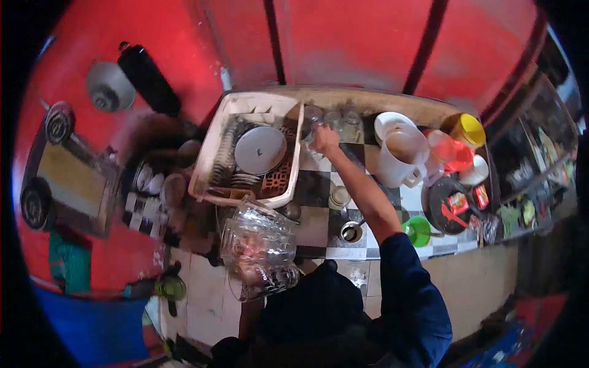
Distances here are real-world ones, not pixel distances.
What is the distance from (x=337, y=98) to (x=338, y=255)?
604 millimetres

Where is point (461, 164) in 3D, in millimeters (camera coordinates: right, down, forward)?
(636, -53, 559)

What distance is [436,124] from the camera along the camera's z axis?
0.714 metres

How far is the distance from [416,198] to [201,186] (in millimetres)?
788

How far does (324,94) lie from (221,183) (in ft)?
1.758

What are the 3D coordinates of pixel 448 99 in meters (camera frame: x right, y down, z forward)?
(0.716, -0.386, 0.666)

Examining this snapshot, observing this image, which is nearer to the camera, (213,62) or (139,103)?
(213,62)

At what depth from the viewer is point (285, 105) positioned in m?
0.717

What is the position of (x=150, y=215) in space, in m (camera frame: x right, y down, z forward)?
(-0.945, 0.232, 0.878)

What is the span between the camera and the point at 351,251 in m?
0.588

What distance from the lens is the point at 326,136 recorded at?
1.767ft

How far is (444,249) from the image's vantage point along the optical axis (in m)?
0.545

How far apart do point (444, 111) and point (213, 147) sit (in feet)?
3.281

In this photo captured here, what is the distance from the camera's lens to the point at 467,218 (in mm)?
538

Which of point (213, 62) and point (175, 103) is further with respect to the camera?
point (175, 103)

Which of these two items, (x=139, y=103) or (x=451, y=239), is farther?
(x=139, y=103)

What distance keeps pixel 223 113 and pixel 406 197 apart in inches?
31.14

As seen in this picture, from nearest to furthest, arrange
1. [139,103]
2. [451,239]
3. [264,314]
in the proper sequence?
[264,314]
[451,239]
[139,103]

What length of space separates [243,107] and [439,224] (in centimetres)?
93.3

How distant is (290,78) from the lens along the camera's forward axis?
2.633 ft

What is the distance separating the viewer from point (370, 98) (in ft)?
2.269

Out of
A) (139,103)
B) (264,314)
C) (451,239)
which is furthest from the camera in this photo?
(139,103)

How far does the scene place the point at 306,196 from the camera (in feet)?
2.213
